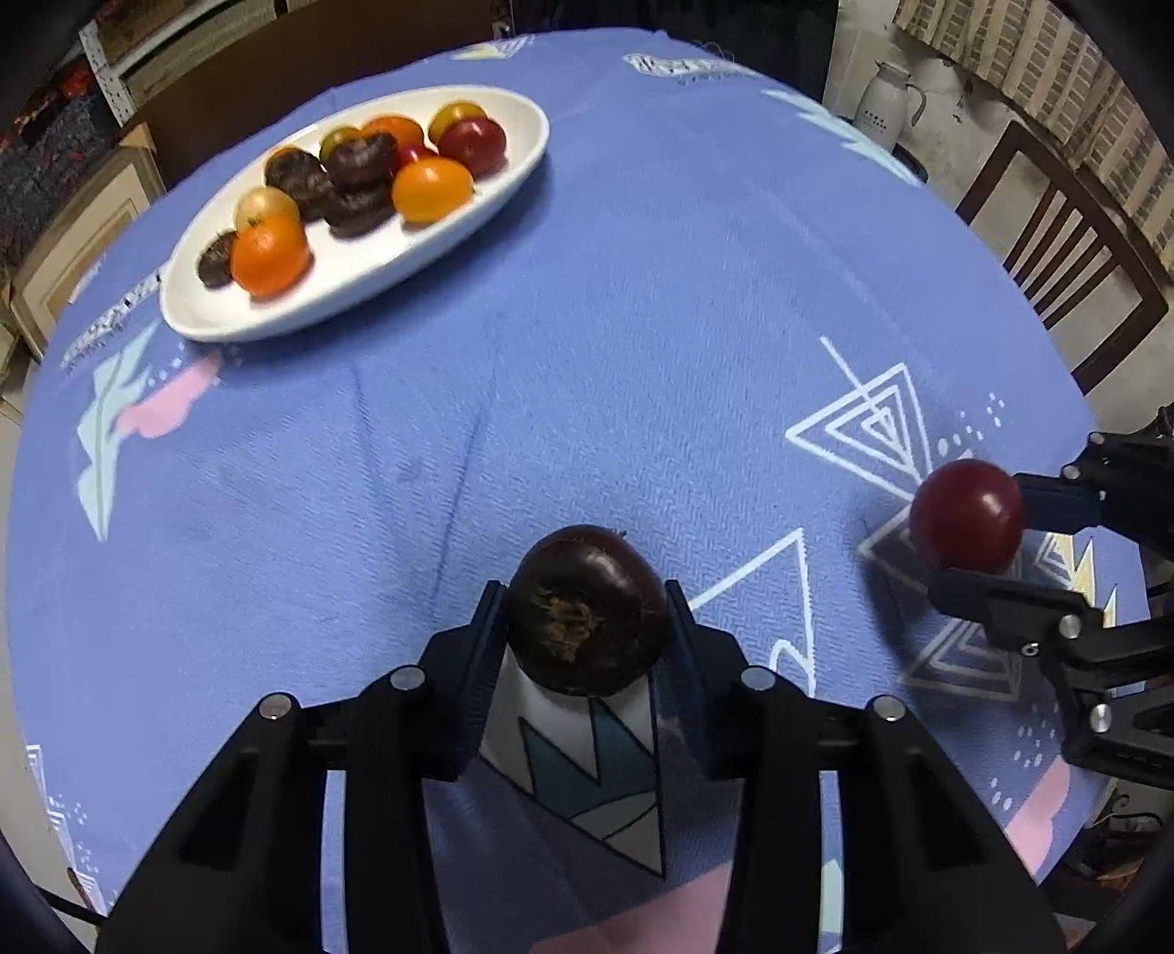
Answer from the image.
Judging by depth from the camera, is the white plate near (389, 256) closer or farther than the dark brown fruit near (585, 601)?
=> Farther.
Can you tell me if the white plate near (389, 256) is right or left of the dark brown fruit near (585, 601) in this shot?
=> Left.
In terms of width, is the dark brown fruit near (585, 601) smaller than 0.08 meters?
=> Yes.
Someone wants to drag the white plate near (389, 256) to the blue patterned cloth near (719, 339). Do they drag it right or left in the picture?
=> Right.
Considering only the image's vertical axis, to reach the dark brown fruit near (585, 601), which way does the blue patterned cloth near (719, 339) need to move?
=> Down.
